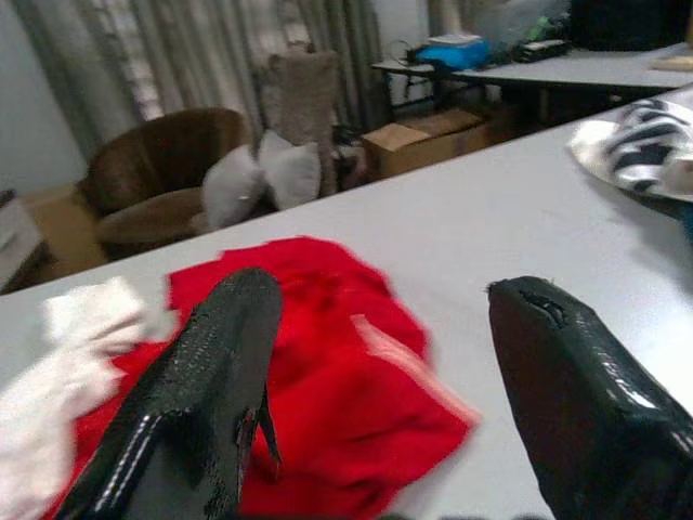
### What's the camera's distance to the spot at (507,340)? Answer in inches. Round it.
4

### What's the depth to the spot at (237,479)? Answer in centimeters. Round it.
7

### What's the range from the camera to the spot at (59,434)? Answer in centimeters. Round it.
28

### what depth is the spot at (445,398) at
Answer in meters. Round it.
0.29

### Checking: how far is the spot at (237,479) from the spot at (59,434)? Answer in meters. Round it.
0.28

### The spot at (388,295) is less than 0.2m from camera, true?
no

